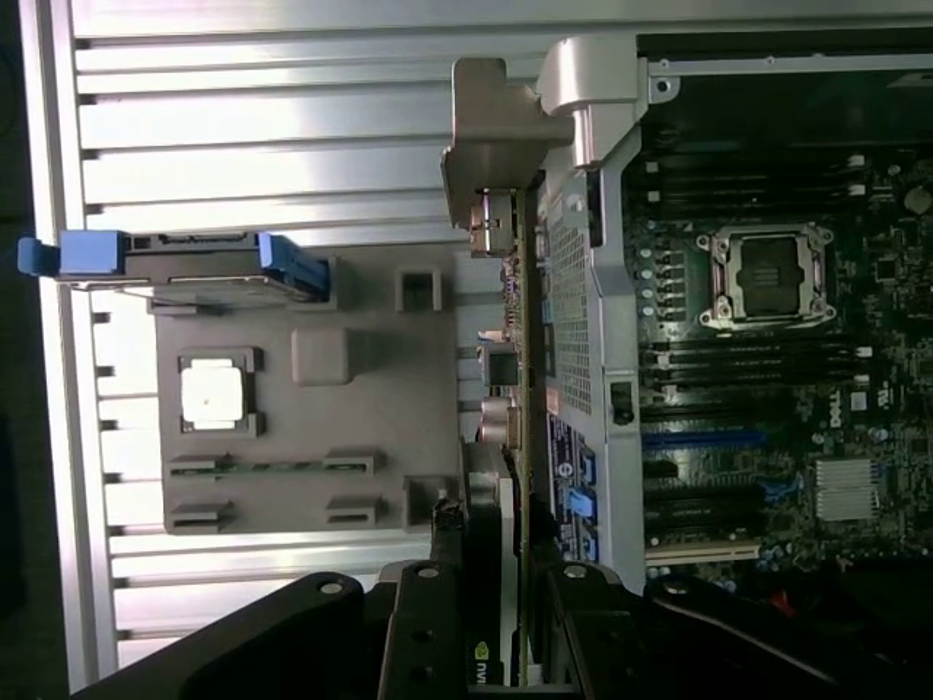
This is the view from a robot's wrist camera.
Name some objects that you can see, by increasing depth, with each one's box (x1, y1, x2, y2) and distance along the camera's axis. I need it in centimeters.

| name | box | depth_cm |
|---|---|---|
| green computer motherboard | [624, 150, 933, 586] | 41.5 |
| gray foam tray | [156, 245, 459, 534] | 42.5 |

